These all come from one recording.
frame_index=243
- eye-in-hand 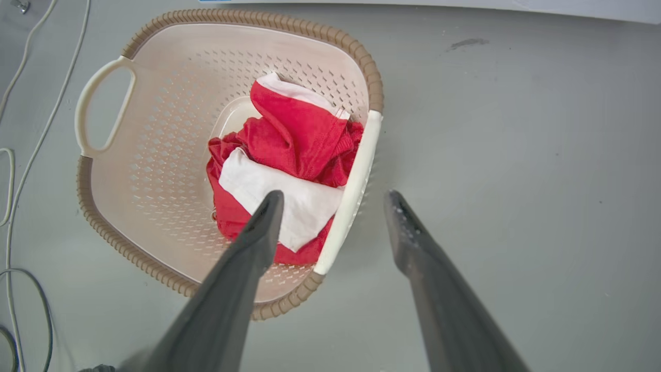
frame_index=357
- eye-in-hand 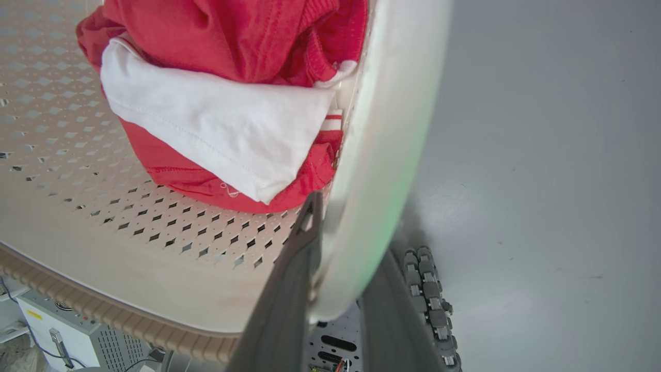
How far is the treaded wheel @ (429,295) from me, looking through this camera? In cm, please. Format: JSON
{"result_cm": 32}

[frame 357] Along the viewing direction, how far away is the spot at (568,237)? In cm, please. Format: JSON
{"result_cm": 37}

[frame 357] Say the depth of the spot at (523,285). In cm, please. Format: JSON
{"result_cm": 41}

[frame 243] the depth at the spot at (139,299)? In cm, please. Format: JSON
{"result_cm": 41}

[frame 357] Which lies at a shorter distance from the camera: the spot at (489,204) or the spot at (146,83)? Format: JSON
{"result": "spot at (146,83)"}

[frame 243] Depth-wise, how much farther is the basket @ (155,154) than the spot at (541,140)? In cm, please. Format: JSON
{"result_cm": 7}

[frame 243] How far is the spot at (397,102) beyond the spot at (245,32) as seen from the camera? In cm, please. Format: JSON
{"result_cm": 9}

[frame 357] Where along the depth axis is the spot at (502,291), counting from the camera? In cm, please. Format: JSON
{"result_cm": 42}

